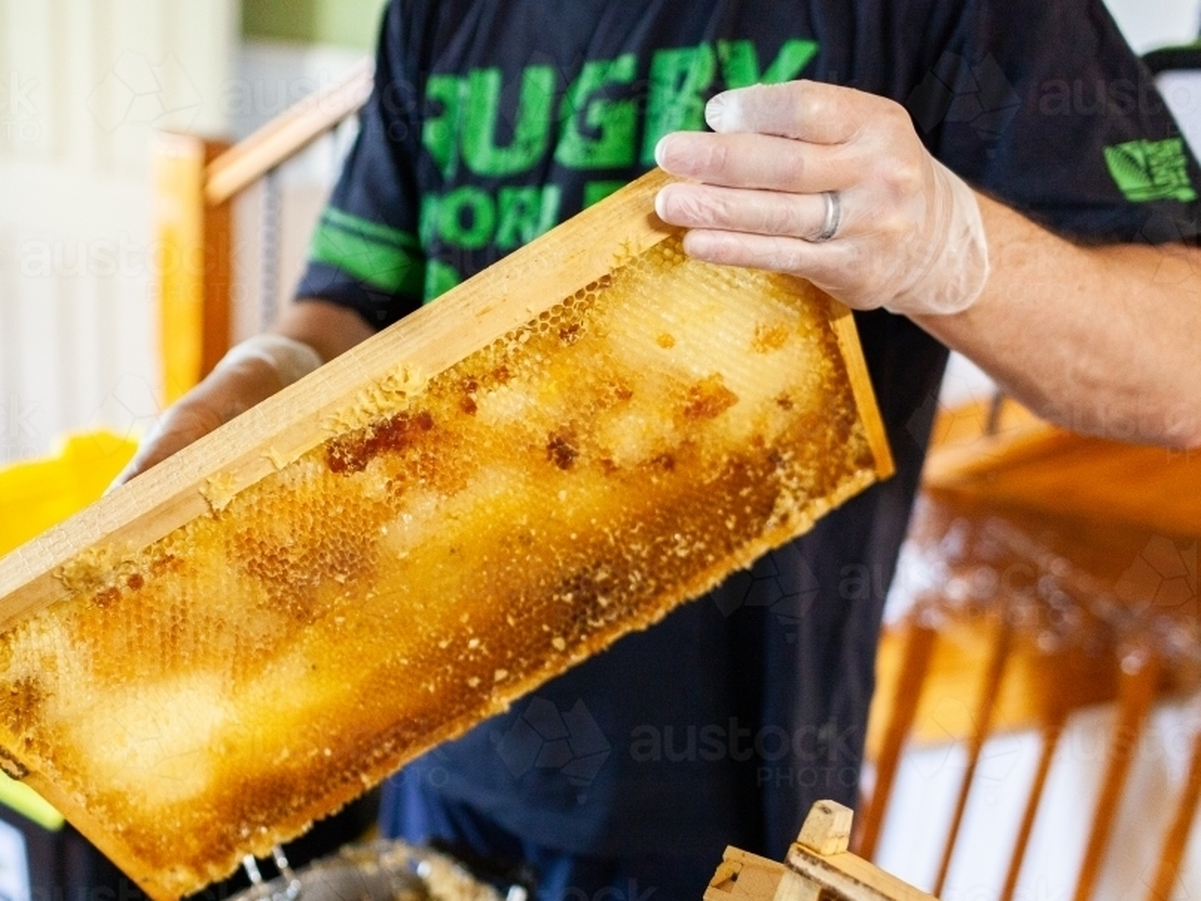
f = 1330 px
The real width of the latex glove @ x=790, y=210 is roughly nine centimetres.
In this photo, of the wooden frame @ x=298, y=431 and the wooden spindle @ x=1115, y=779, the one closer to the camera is the wooden frame.
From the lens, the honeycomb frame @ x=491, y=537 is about seventy centimetres away.
